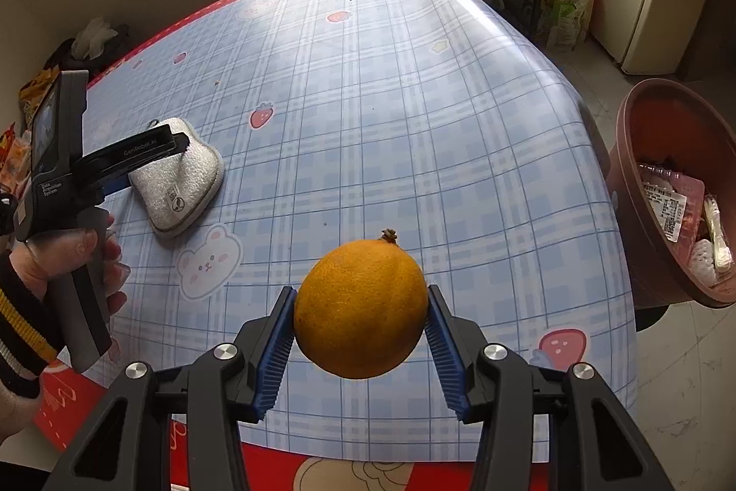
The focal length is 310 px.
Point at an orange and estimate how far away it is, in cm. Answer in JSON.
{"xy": [360, 308], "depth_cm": 9.4}
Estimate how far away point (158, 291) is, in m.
0.229
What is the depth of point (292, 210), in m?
0.225
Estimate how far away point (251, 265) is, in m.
0.216
